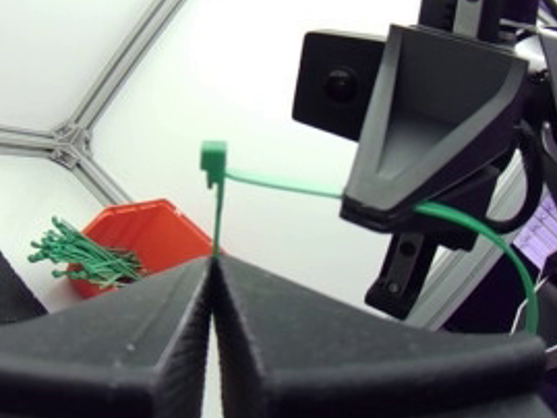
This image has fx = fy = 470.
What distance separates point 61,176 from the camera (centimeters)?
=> Approx. 82.3 cm.
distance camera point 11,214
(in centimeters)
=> Approx. 60.5 cm.
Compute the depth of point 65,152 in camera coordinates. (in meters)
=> Approx. 0.855 m.
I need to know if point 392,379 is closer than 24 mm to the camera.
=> No.
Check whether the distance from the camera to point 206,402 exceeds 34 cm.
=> Yes.
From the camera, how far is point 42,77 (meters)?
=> Approx. 0.733 m.
